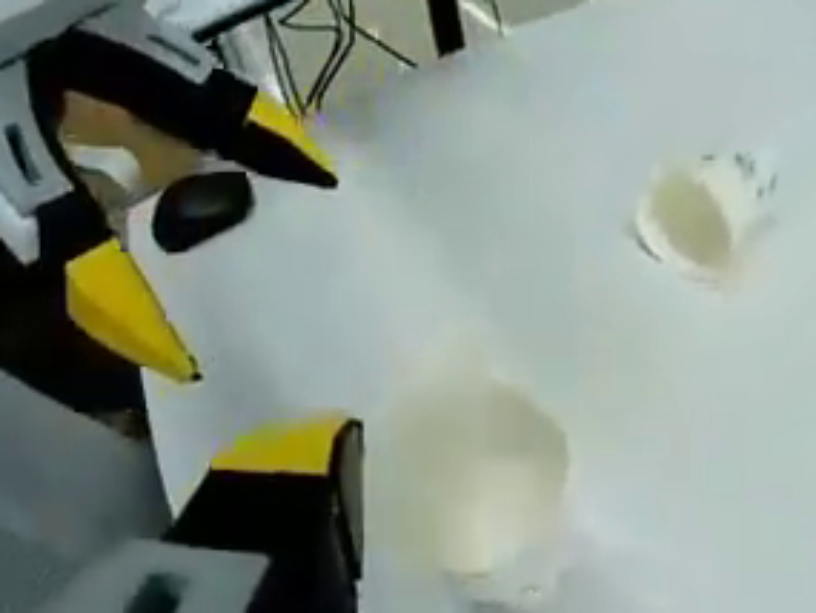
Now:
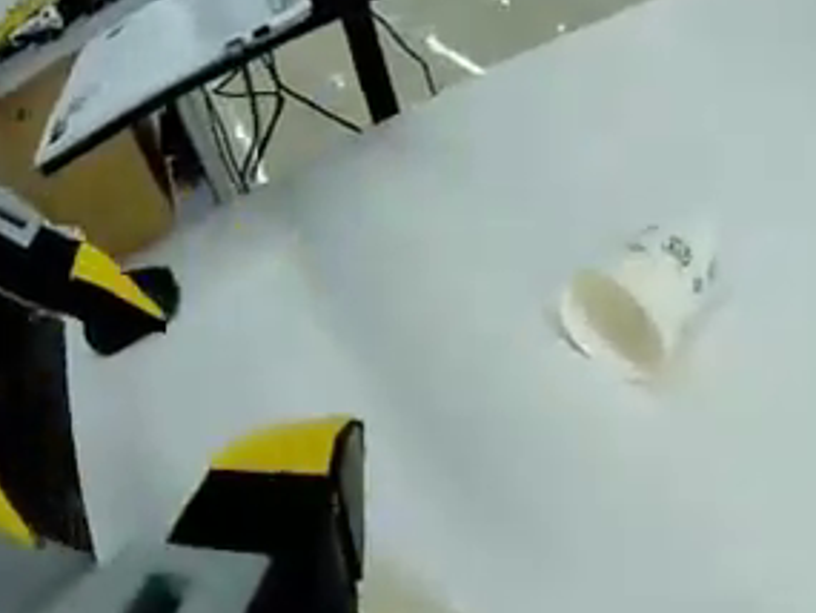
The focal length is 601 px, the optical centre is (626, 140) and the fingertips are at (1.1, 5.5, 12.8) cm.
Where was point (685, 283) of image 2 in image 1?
[750, 192]
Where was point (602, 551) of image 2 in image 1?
[673, 428]
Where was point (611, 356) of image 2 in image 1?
[679, 259]
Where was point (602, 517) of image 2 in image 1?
[673, 398]
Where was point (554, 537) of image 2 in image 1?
[629, 414]
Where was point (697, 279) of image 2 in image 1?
[760, 189]
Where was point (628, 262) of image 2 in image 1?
[701, 169]
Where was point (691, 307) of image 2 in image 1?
[755, 215]
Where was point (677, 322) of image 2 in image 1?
[743, 227]
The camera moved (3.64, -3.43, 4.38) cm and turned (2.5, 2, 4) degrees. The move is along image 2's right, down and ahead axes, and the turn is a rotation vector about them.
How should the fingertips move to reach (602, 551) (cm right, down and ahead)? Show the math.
Match in image 1: (673, 428)
Lens distortion: too large to triangulate
Estimated depth ≈ 23.4 cm
Right of the camera ≈ -1.1 cm
Down from the camera ≈ 19.2 cm
Offset = (right, down, depth) - fingertips = (-1.1, 19.2, 23.4) - (1.1, 5.5, 12.8) = (-2.2, 13.7, 10.6) cm
Would the fingertips close on that exact spot? no
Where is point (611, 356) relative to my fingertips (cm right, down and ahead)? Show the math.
Match in image 1: (679, 259)
Lens distortion: too large to triangulate
Estimated depth ≈ 33.1 cm
Right of the camera ≈ -0.9 cm
Down from the camera ≈ 12.5 cm
Offset = (right, down, depth) - fingertips = (-0.9, 12.5, 33.1) - (1.1, 5.5, 12.8) = (-2.0, 7.0, 20.3) cm
Would the fingertips close on that exact spot? no
